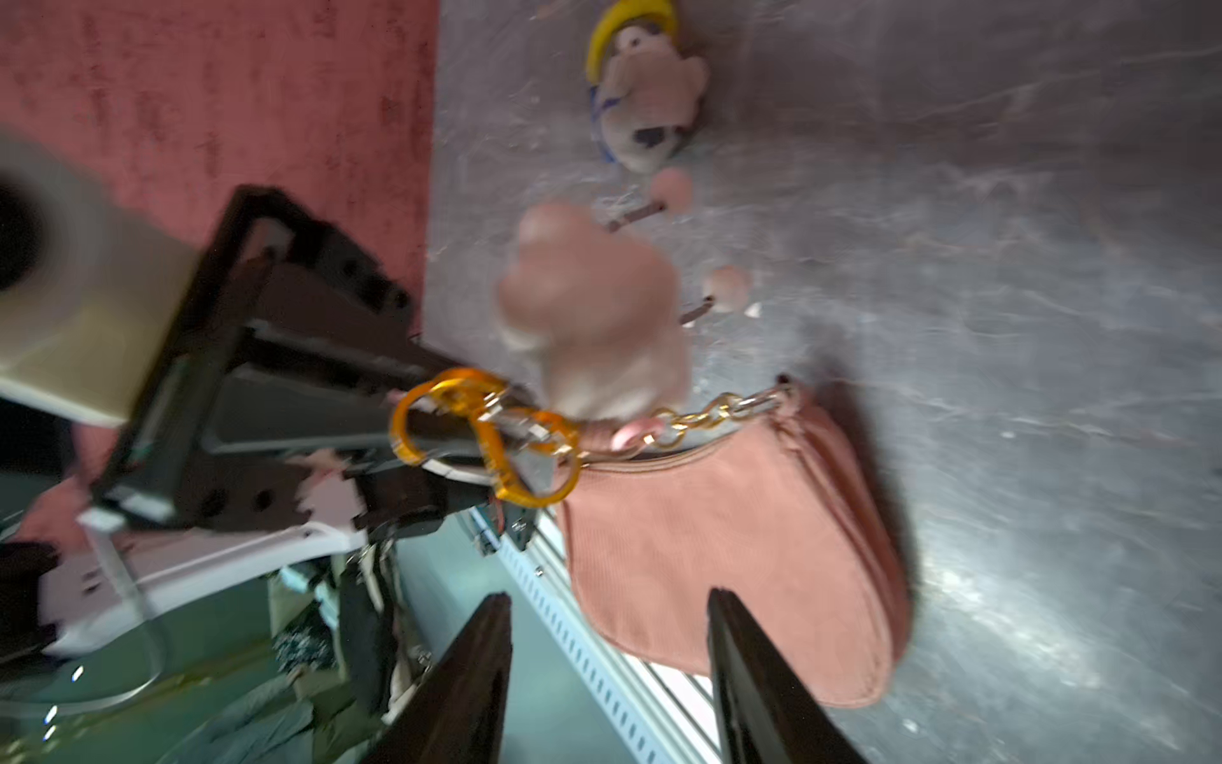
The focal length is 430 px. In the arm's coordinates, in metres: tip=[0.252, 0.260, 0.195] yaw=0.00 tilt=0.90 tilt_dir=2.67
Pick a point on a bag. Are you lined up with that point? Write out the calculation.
Bag: at (748, 516)
Where the gripper would land, going straight down: (878, 455)
Offset right in the image ~ -0.060 m
Offset up in the image ~ -0.044 m
Image right, in the arm's axes = (cos(yaw), sin(yaw)) = (cos(0.00), sin(0.00)) = (1.000, 0.000)
Image up, in the arm's axes = (-sin(yaw), cos(yaw)) = (0.000, 1.000)
Move = offset right * image right + offset up * image up = -0.060 * (1.000, 0.000) + (-0.044) * (0.000, 1.000) = (-0.060, -0.044) m
New position = tip + move = (0.252, 0.260) + (-0.060, -0.044) = (0.192, 0.216) m
Distance to move = sqrt((-0.060)**2 + (-0.044)**2) = 0.074 m
Lined up (within 0.02 m)? 0.074 >= 0.02, so no
